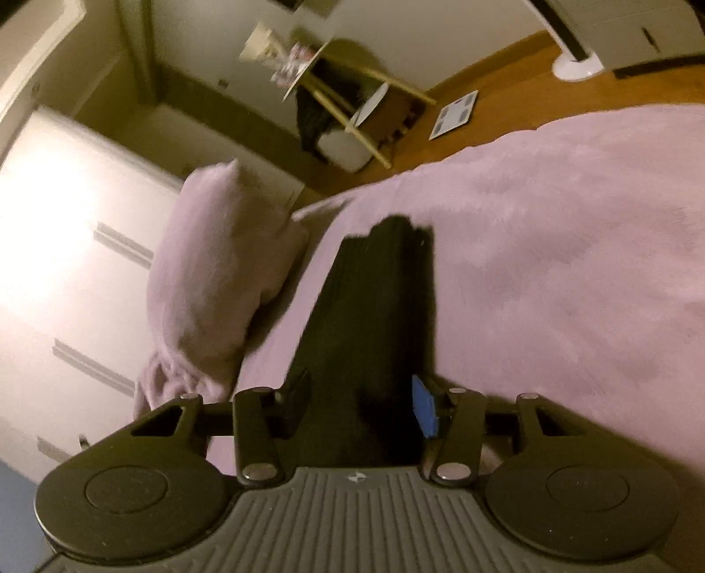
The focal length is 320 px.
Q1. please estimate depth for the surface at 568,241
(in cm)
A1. Approximately 10.9 centimetres.

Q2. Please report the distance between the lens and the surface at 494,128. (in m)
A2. Approximately 1.049 metres.

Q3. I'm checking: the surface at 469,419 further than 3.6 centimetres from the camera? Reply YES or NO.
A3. YES.

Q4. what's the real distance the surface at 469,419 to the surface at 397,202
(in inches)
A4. Approximately 8.3 inches.

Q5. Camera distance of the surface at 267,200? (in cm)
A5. Approximately 35.9 centimetres.

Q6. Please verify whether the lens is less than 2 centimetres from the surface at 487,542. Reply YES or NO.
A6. NO.

